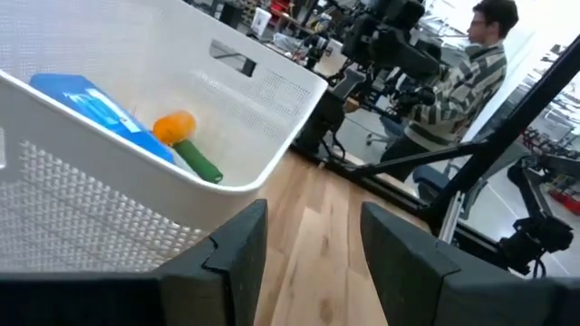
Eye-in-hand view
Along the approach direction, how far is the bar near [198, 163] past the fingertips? Something like 331 mm.
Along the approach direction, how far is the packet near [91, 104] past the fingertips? Something like 163 mm.
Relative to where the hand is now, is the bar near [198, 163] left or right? Left, I think.
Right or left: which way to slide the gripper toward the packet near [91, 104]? Looks like left.
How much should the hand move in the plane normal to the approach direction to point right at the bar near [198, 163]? Go 157 mm left and 97 mm down.
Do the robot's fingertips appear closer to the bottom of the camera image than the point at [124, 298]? No.
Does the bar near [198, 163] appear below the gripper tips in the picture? No.
